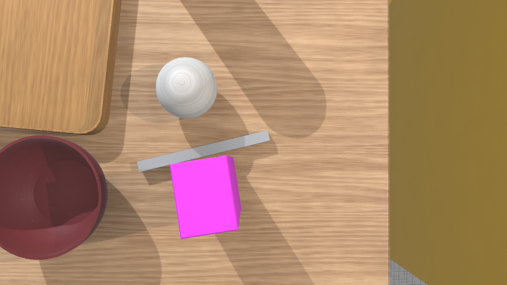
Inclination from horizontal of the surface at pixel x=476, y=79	90°
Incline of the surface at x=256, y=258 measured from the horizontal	0°
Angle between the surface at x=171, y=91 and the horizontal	25°
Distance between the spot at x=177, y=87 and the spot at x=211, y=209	12 cm
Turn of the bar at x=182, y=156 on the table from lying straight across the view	14°
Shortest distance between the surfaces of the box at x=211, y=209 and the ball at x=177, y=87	4 cm
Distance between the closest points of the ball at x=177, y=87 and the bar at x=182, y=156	3 cm
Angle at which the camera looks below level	87°
